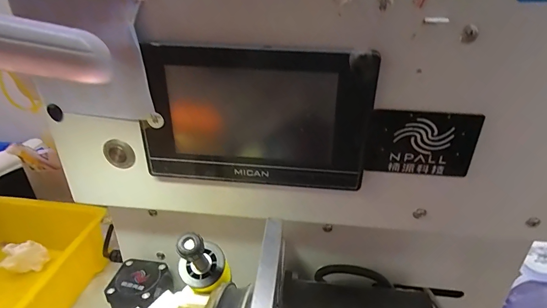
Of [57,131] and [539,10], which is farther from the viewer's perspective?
[57,131]

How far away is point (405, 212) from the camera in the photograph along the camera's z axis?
22.9 centimetres

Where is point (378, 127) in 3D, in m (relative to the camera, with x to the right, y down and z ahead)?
(0.059, -0.015, 0.199)

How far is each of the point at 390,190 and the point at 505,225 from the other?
8.1cm

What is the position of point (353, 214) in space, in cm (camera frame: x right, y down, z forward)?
(5.3, 4.0, 23.3)

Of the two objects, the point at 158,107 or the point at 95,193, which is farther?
the point at 95,193

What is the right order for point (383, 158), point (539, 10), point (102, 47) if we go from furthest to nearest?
point (383, 158) → point (539, 10) → point (102, 47)

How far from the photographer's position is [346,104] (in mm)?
192

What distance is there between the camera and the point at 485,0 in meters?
0.165

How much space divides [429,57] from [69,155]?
0.777ft

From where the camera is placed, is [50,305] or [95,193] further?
[50,305]

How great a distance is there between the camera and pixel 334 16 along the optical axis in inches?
6.79

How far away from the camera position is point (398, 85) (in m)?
0.186

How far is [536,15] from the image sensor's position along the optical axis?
16.5cm

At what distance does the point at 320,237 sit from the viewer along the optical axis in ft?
0.983

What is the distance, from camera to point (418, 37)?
17.5cm

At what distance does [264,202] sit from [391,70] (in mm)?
114

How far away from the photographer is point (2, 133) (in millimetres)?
580

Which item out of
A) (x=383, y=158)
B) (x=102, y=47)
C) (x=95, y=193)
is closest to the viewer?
(x=102, y=47)

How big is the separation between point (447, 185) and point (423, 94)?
6.3 cm

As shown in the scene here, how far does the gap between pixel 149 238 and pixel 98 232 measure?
0.456 ft

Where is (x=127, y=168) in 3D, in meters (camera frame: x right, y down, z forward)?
(-0.098, 0.010, 0.236)

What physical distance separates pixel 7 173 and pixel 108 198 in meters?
0.365
